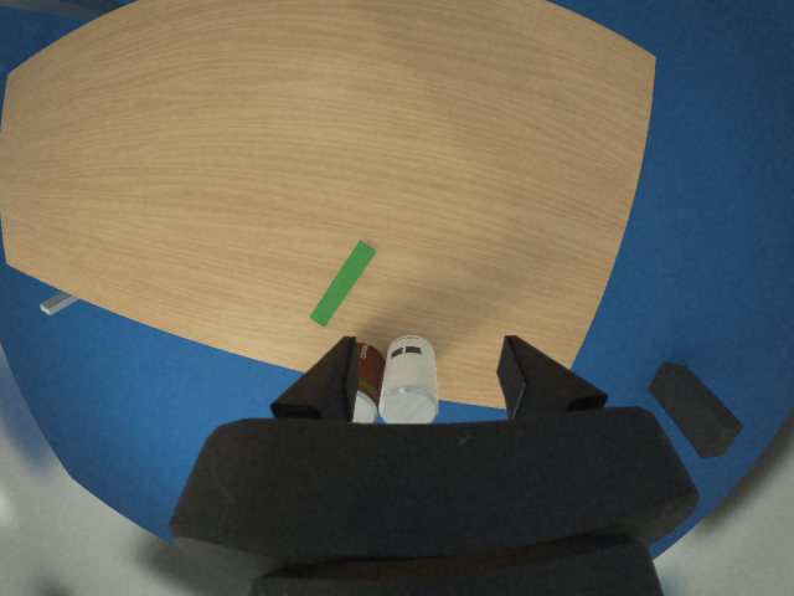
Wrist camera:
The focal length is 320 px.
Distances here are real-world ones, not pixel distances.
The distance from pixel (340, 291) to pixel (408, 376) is 15 cm.
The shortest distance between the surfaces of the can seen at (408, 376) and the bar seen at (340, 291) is 9 cm.
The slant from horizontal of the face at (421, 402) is 1°.
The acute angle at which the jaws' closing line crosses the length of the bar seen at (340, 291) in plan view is 55°.
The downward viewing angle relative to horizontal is 68°.
